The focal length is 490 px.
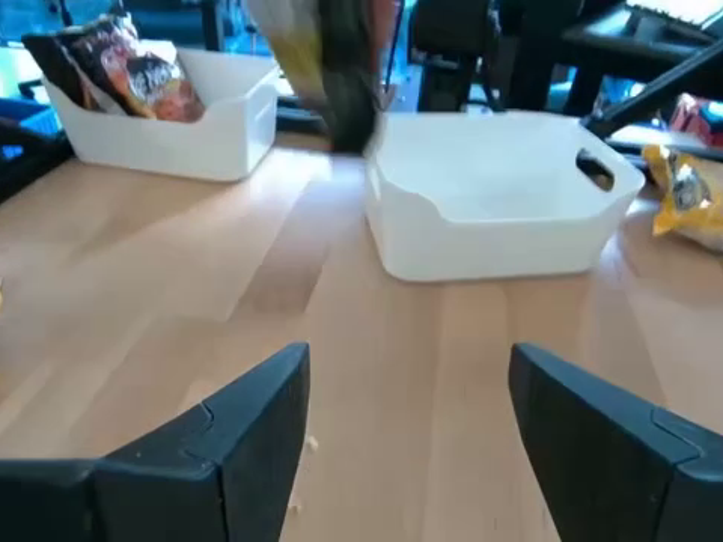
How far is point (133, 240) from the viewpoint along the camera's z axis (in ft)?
1.28

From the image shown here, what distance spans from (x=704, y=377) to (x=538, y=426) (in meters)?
0.30

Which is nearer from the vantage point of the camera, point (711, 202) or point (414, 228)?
point (414, 228)

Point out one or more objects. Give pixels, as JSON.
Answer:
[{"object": "empty white tray", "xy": [502, 211]}]

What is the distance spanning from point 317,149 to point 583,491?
1.670 feet

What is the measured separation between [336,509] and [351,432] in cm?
4.3

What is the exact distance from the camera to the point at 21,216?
0.40m

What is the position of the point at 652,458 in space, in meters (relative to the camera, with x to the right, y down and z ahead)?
(0.037, 0.024, 0.060)

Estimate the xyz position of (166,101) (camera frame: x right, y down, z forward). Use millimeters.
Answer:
(-182, -158, 454)

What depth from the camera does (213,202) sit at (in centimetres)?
44.4

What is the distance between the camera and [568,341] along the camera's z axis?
33.3cm

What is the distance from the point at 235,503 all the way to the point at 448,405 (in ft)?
0.77

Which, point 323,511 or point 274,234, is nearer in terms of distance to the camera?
point 323,511

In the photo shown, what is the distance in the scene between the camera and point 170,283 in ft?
1.15

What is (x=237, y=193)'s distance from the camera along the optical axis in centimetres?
46.0

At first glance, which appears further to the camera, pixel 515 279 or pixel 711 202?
pixel 711 202

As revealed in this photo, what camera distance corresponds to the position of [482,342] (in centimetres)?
32.6

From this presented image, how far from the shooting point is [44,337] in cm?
30.3
